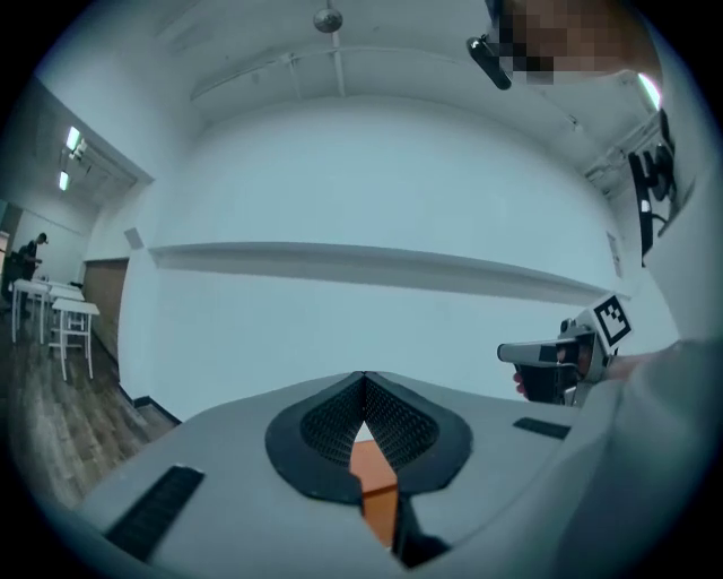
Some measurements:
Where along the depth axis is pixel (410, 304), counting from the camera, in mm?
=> Maybe 944mm.
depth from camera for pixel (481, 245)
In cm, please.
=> Roughly 83cm from the viewpoint.
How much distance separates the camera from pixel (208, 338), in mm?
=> Pixel (208, 338) sits about 917mm away.
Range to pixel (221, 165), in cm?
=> Maybe 97cm.
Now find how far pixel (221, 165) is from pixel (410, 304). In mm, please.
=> Roughly 1789mm.
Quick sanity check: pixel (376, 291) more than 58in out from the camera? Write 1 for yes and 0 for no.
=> 0
